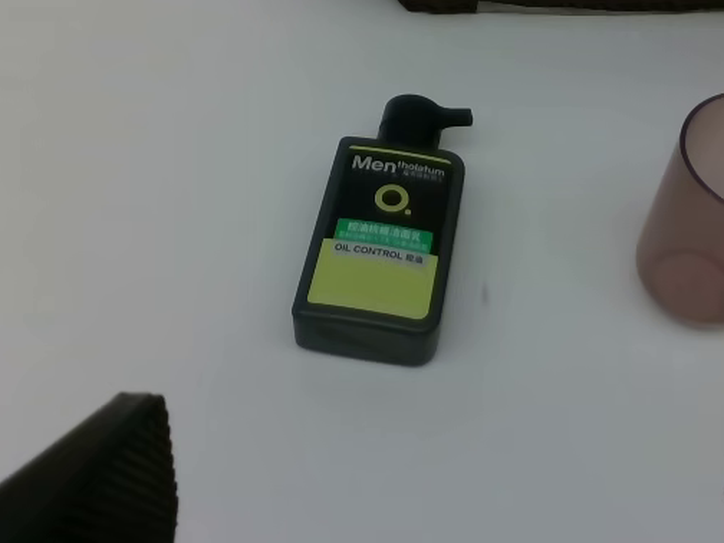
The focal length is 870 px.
the pump bottle at (381, 244) from gripper fingertips (centimeters): 26.3
